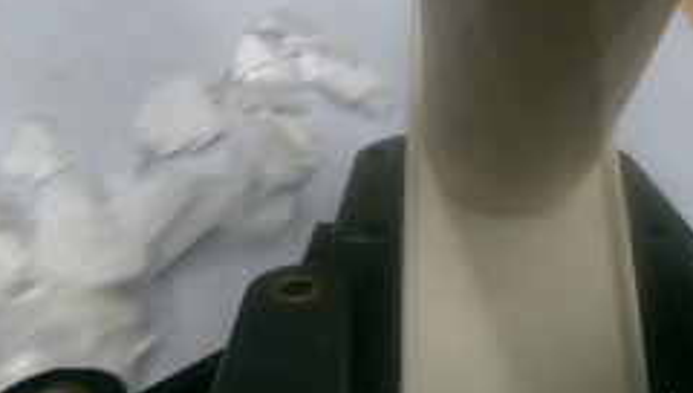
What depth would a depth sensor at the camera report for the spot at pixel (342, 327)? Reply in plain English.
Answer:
The camera is separated from the spot at pixel (342, 327) by 6.8 cm.
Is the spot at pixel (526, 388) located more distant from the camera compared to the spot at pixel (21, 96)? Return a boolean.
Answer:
false
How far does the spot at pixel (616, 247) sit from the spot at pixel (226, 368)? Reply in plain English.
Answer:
The distance of the spot at pixel (226, 368) from the spot at pixel (616, 247) is about 4.9 cm.
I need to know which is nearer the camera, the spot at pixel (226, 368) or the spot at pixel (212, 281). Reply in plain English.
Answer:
Weighing the spot at pixel (226, 368) against the spot at pixel (212, 281) for camera distance, the nearer is the spot at pixel (226, 368).
